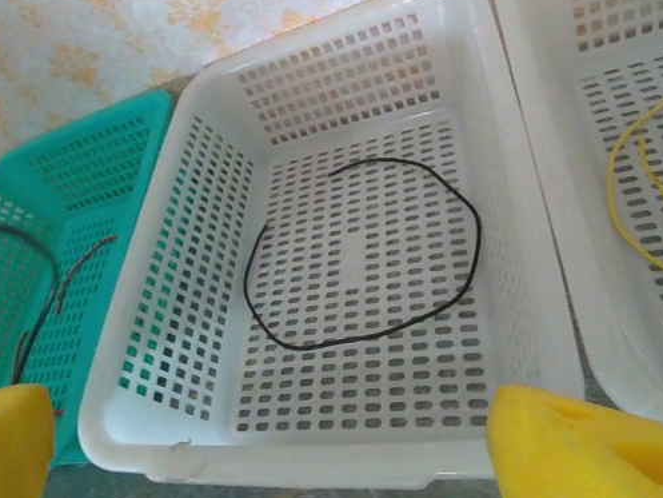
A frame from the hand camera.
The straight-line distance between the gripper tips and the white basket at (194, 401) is 29 cm.
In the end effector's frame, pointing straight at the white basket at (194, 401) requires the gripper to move down.
